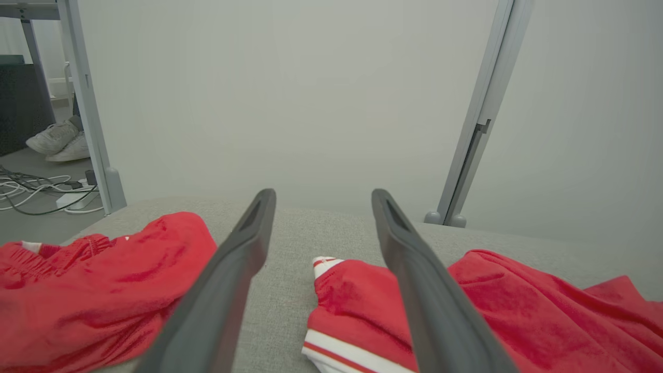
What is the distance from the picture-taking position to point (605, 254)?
37.3 cm

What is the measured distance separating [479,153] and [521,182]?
0.465ft

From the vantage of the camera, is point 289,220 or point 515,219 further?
point 515,219

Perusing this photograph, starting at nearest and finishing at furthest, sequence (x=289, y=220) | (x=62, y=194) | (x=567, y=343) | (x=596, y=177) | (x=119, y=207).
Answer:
(x=567, y=343) → (x=289, y=220) → (x=596, y=177) → (x=119, y=207) → (x=62, y=194)

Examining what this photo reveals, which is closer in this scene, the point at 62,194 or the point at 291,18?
the point at 291,18

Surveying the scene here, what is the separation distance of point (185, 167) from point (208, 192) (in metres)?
0.096

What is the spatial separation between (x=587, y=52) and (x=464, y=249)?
548 mm

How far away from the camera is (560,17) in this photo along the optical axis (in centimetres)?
49.8

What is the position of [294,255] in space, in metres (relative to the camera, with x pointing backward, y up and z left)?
(-0.303, -0.090, 0.044)

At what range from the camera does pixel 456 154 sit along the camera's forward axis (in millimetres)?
632

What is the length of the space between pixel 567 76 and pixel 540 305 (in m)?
0.590

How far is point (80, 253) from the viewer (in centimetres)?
22.8

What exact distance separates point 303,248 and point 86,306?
201 millimetres

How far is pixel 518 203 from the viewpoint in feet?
2.177

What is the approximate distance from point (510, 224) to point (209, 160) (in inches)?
33.64

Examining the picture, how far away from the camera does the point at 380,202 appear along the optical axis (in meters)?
0.094

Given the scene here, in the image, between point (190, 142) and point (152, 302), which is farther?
point (190, 142)

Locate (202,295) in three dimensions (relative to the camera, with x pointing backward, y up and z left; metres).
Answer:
(-0.061, -0.028, 0.031)

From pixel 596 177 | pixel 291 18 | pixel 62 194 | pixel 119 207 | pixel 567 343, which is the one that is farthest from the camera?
pixel 62 194

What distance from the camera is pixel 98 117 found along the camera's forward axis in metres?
0.704

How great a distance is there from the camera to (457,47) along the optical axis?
54.3 cm

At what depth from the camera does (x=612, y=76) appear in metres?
0.525

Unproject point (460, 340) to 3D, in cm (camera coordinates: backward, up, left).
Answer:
(-5.3, -3.4, -2.8)
